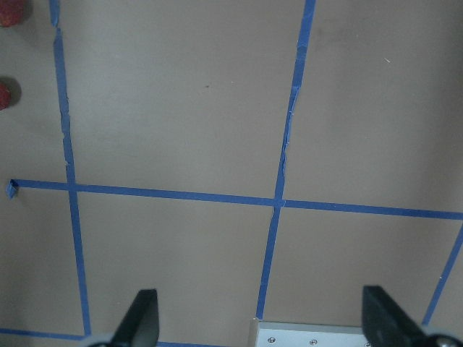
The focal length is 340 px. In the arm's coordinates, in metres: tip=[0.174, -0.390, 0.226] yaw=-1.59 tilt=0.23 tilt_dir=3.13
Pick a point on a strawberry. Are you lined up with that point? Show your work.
Strawberry: pixel (9, 14)
Going straight down, the gripper lands at: (244, 158)
Error right in the picture ≈ -0.213 m
Error up in the picture ≈ 0.151 m
Picture right, in the arm's axes = (cos(yaw), sin(yaw)) = (cos(-1.59), sin(-1.59)) = (-0.019, -1.000)
Picture up, in the arm's axes = (-sin(yaw), cos(yaw)) = (1.000, -0.019)
Move = error right × picture right + error up × picture up = -0.213 × (-0.019, -1.000) + 0.151 × (1.000, -0.019) = (0.155, 0.210) m
New position = tip + move = (0.174, -0.390) + (0.155, 0.210) = (0.329, -0.180) m
Length of the move = √(0.155² + 0.210²) = 0.261 m
Lined up (within 0.02 m)? 0.261 ≥ 0.02, so no
